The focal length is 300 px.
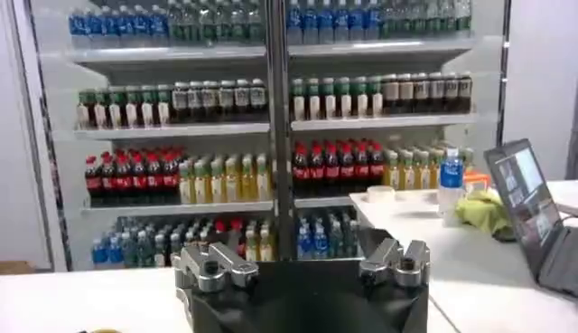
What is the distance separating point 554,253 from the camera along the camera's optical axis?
0.610 metres

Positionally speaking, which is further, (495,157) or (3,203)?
(3,203)

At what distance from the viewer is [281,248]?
4.452 feet

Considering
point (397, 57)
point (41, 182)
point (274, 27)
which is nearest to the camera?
point (274, 27)

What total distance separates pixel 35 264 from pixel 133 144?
1245mm

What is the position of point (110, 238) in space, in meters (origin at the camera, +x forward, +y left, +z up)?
(1.460, 0.895, -0.324)

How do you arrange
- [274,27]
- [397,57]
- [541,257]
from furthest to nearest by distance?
[397,57]
[274,27]
[541,257]

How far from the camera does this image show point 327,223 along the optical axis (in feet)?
4.915

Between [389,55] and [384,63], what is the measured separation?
124 mm

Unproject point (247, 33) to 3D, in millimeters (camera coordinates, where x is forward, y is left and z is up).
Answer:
(1373, 210, 640)

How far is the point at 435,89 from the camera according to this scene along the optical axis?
1.396 m

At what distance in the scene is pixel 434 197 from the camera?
1109mm

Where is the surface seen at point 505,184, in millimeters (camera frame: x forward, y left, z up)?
(569, -409, -22)

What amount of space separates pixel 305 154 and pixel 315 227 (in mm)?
365

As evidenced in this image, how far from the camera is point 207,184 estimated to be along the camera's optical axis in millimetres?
1400

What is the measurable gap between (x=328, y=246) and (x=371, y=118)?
2.071 feet

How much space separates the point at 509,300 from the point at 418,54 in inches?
51.50

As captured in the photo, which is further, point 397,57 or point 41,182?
point 41,182

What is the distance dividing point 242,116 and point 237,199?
1.281ft

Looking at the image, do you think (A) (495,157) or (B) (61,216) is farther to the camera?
(B) (61,216)

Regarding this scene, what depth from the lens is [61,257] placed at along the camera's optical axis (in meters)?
2.036

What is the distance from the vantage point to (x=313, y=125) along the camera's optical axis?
136.2cm

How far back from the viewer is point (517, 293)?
509mm
